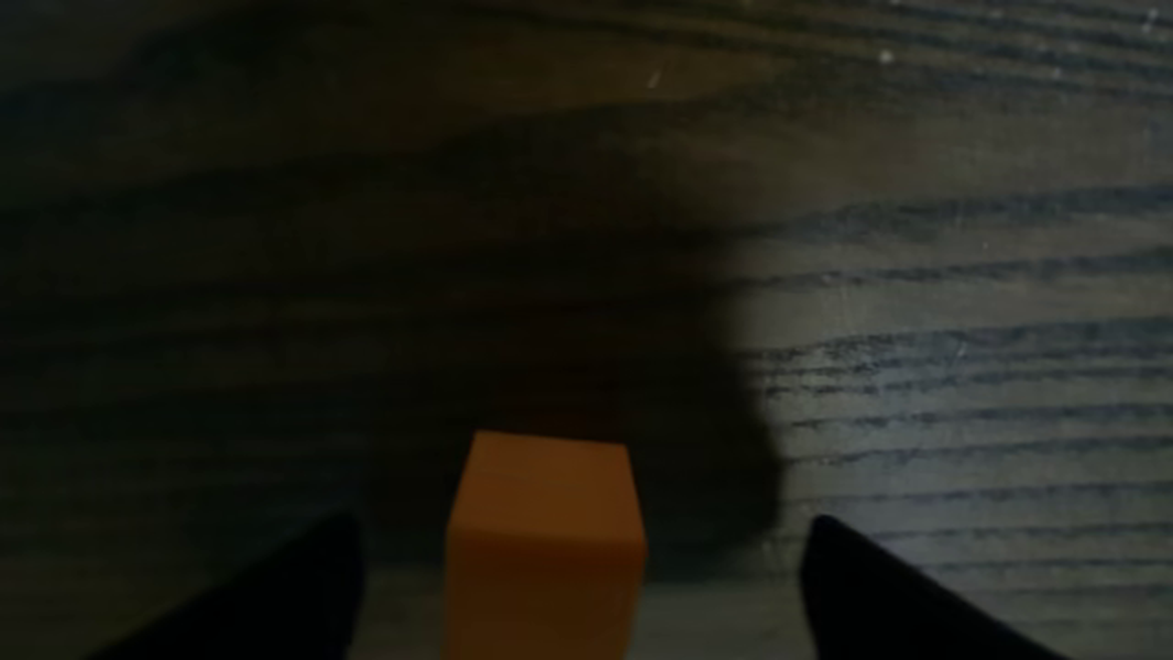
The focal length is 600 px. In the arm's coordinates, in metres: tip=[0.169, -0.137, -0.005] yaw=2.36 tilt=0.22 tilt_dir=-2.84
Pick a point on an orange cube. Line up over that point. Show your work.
Orange cube: pixel (547, 549)
Spot straight below the gripper: (574, 551)
Error right in the picture ≈ -0.003 m
Error up in the picture ≈ 0.015 m
Picture right, in the arm's axes = (cos(yaw), sin(yaw)) = (cos(2.36), sin(2.36)) = (-0.710, 0.704)
Picture up, in the arm's axes = (-sin(yaw), cos(yaw)) = (-0.704, -0.710)
Move = error right * picture right + error up * picture up = -0.003 * (-0.710, 0.704) + 0.015 * (-0.704, -0.710) = (-0.008, -0.013) m
New position = tip + move = (0.169, -0.137) + (-0.008, -0.013) = (0.161, -0.150) m
Length of the move = sqrt((-0.008)^2 + (-0.013)^2) = 0.015 m
Lined up already (within 0.02 m)? 0.015 < 0.02, so yes
